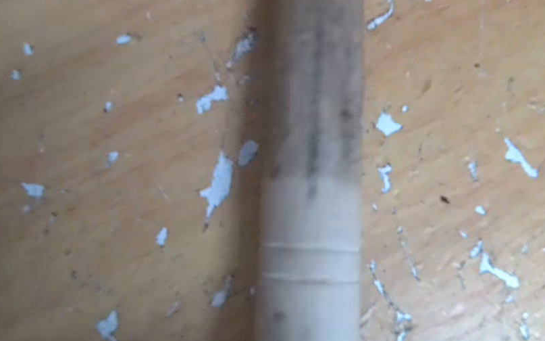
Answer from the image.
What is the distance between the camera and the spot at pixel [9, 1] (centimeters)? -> About 11.7 centimeters.
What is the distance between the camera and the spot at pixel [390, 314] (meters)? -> About 0.112 meters.
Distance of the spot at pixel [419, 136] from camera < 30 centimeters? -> Yes.
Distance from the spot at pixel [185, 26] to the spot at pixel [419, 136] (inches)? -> About 2.6 inches.
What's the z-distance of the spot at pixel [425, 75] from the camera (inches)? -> About 4.8 inches.
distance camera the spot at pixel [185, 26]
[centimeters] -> About 11.9 centimeters.
